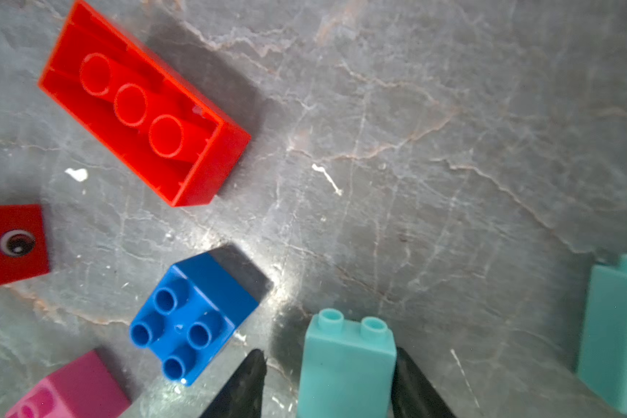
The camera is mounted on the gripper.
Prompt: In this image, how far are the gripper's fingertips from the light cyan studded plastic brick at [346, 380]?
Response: 14 mm.

